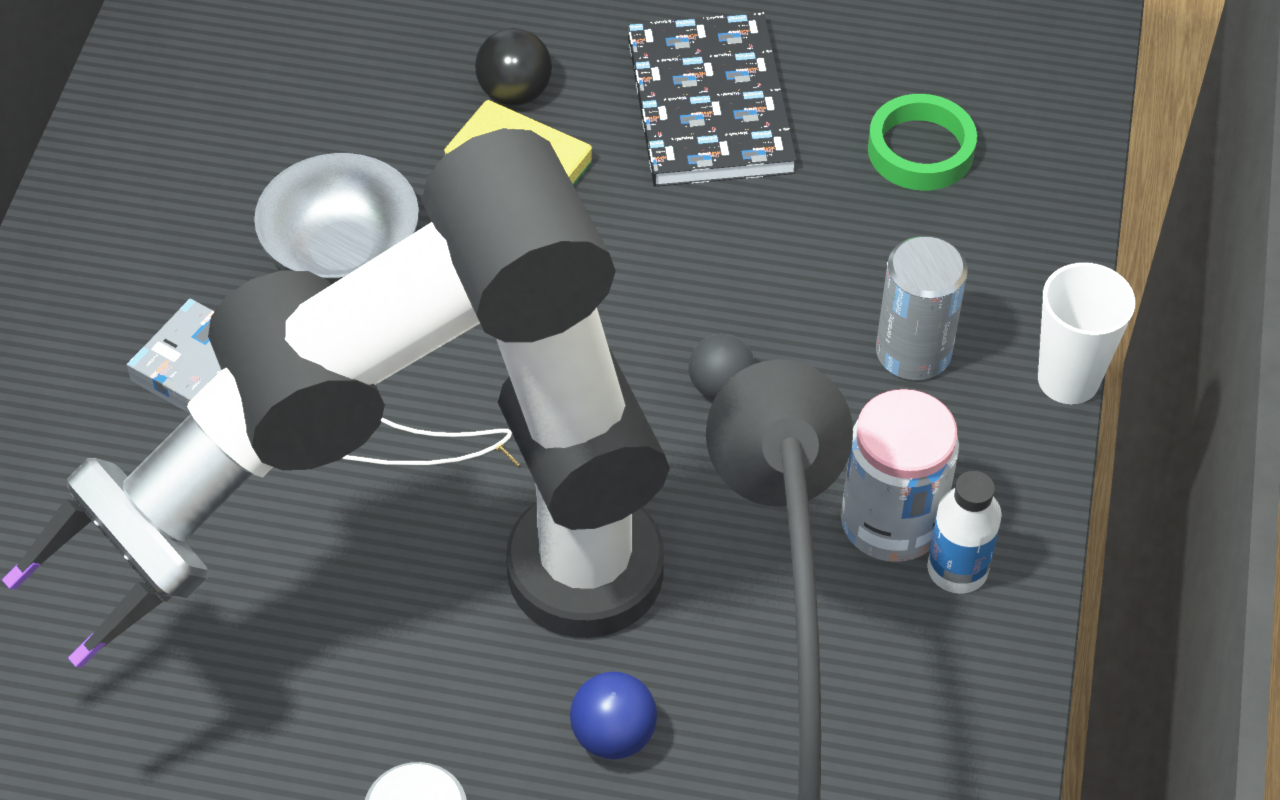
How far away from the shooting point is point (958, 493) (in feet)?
6.160

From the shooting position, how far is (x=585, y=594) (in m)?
1.917

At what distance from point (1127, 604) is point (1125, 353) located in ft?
2.102

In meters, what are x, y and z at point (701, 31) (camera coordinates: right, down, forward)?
(0.059, -0.351, 2.307)

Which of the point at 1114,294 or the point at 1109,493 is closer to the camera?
the point at 1114,294

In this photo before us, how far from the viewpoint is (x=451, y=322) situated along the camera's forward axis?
1.615 meters

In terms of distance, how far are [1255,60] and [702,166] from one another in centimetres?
55.9

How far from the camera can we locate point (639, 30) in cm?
230.7

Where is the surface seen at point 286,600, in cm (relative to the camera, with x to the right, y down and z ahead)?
(-28.5, 16.2, 195.3)

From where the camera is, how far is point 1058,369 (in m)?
2.036

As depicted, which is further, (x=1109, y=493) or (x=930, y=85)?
(x=1109, y=493)

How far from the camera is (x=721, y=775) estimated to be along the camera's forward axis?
1863mm

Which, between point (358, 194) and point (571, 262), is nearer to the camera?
point (571, 262)

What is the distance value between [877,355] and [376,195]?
474mm

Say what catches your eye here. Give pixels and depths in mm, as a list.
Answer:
- ball (717, 362): 2031 mm
- can (920, 307): 2002 mm

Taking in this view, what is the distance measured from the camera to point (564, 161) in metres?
2.199

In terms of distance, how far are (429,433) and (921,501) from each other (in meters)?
0.427

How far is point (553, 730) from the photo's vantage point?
1.885 metres
